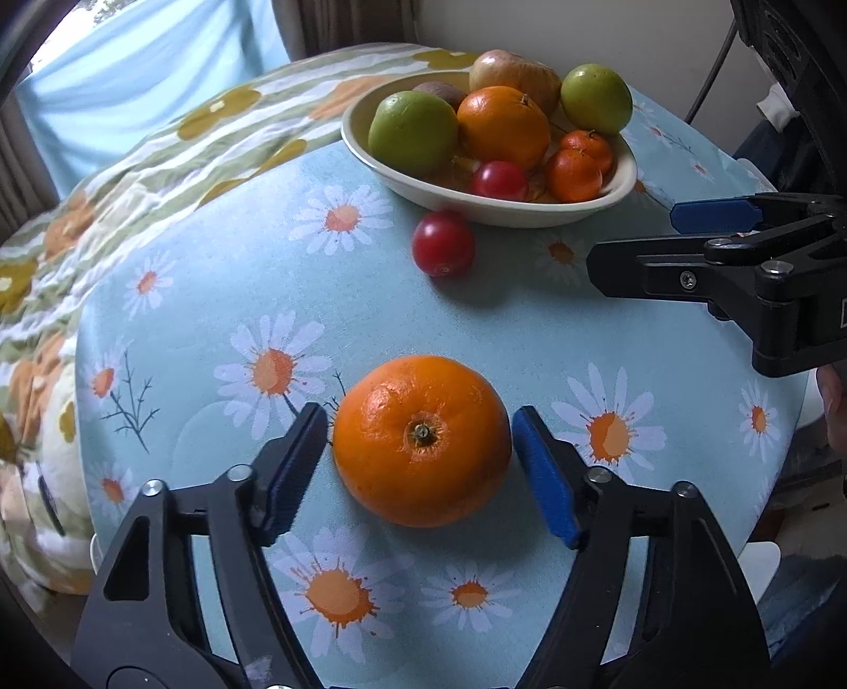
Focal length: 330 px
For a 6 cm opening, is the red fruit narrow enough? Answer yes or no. yes
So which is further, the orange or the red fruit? It's the red fruit.
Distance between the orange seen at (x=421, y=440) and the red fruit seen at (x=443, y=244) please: About 9.0 cm apart.
